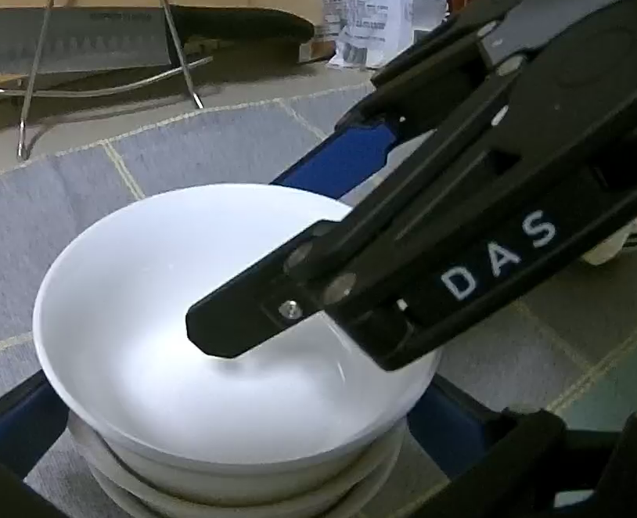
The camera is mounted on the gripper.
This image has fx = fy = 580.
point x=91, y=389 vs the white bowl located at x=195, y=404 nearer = Point x=91, y=389
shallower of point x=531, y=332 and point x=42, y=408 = Point x=42, y=408
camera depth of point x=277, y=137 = 41.9 centimetres
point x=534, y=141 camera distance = 8.7 centimetres
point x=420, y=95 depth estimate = 17.5 centimetres
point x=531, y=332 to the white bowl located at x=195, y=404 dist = 19.6 centimetres
